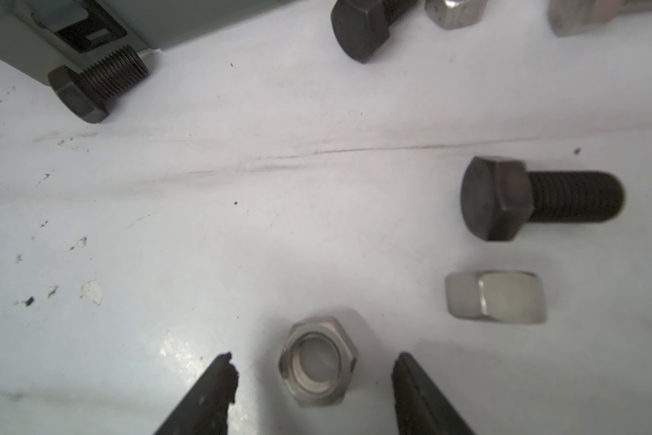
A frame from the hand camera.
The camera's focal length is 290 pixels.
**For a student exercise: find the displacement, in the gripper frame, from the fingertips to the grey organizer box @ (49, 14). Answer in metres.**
That's 0.113 m left, 0.100 m up and 0.089 m forward.

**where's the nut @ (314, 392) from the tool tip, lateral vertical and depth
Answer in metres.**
Approximately 0.002 m right, 0.006 m down and 0.004 m back.

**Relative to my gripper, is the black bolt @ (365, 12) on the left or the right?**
For the black bolt @ (365, 12), it's right.

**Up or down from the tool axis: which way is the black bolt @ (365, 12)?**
In the gripper's frame, the vertical direction toward the black bolt @ (365, 12) is up.

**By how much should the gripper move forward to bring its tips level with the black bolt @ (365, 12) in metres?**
0.066 m in the pointing direction.

